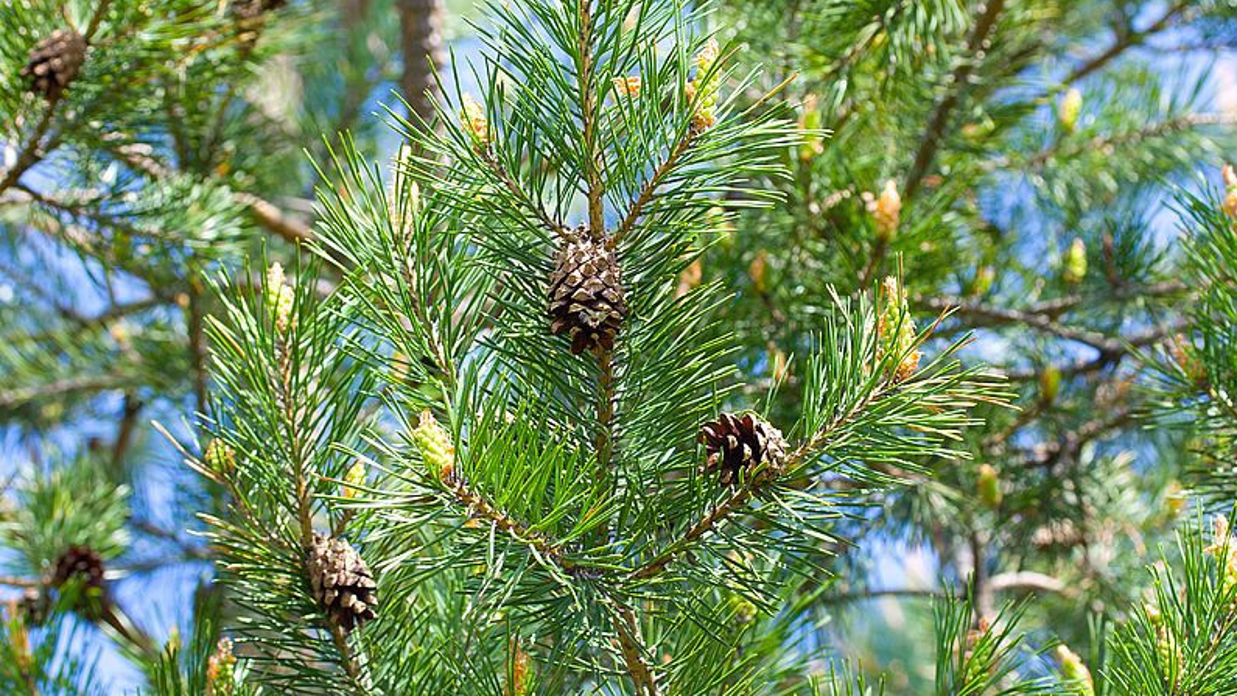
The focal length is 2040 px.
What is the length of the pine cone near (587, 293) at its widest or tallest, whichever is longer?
About 1.8 in

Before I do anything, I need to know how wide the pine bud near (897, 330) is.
About 0.5 in

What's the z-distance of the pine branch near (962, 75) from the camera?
About 48.7 in

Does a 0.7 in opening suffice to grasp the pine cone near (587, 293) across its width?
Nope

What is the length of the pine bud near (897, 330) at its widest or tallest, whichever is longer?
About 1.6 in

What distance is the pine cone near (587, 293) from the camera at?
About 30.1 in

